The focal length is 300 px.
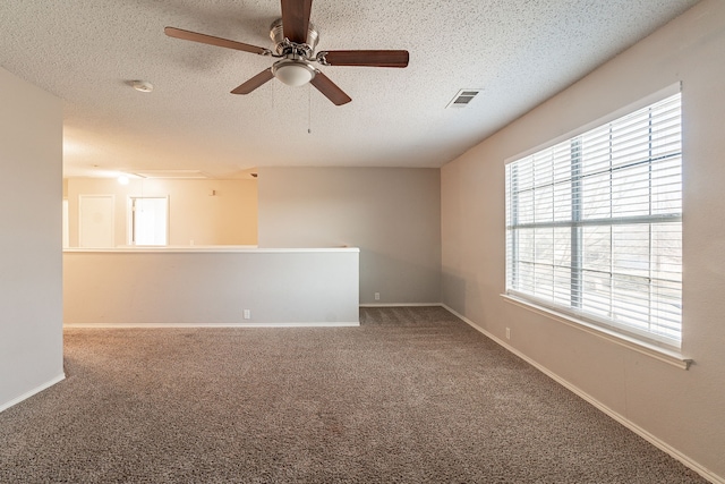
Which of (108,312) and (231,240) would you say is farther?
(231,240)

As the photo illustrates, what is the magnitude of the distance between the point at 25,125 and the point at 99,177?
5.17 metres

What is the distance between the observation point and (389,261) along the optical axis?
5488 mm

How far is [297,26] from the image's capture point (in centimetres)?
151

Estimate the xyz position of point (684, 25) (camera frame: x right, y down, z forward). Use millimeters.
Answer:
(1761, -1182, 1663)

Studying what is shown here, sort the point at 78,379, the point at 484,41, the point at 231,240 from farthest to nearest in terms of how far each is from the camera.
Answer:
the point at 231,240, the point at 78,379, the point at 484,41

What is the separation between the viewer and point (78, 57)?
207 cm

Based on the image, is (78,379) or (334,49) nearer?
(334,49)

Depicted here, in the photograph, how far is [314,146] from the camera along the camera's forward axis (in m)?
4.18

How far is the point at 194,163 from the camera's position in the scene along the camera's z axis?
5.12 meters

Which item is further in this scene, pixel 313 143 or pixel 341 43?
pixel 313 143

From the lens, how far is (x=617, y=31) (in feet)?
5.89

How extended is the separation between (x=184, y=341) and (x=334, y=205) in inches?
120

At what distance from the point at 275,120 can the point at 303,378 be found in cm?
256

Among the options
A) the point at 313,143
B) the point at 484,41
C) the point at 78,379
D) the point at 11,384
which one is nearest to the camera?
the point at 484,41

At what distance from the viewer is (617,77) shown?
2.05 m

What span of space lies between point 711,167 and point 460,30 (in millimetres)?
1504

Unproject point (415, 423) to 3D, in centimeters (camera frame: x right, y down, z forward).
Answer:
(35, 121, 203)

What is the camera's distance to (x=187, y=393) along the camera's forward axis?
7.88 feet

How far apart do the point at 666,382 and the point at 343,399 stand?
6.62 feet

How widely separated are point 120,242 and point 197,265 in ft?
12.9

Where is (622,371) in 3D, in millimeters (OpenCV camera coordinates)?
(1718, 853, 2012)

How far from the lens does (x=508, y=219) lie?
3373 mm
